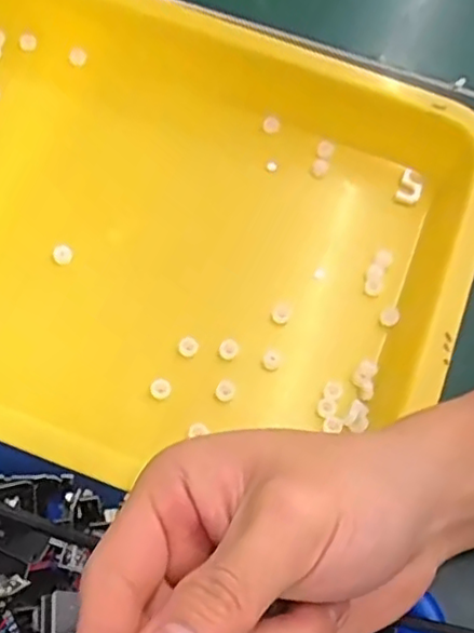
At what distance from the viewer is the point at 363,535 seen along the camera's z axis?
179mm

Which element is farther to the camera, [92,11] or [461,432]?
[92,11]

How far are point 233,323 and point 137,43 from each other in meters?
0.172

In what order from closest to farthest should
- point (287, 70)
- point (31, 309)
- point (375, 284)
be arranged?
point (31, 309) → point (375, 284) → point (287, 70)

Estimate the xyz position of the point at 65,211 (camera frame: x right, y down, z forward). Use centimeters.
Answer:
(-8.8, -5.0, 37.0)

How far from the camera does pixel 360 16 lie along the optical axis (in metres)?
1.219

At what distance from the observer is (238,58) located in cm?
41.0

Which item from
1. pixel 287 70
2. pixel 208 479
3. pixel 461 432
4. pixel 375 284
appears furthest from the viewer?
pixel 287 70

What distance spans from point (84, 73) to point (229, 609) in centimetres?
33.9

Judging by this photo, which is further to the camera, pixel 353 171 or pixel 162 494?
pixel 353 171

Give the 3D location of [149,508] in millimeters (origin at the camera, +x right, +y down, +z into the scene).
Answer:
(-24, 52, 183)

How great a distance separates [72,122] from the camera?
0.416 meters

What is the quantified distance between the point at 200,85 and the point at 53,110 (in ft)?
0.268

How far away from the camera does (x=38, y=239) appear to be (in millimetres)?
355

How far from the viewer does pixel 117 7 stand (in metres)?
0.411

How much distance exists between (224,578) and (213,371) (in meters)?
0.164

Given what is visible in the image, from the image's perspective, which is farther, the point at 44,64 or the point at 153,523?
the point at 44,64

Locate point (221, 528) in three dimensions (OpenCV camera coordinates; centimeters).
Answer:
(-0.4, 5.9, 18.8)

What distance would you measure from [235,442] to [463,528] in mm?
89

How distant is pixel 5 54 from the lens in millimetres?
418

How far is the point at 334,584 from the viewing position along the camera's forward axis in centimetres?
17.8

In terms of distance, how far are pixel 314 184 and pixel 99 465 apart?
208 millimetres

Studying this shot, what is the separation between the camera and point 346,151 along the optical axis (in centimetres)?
41.1
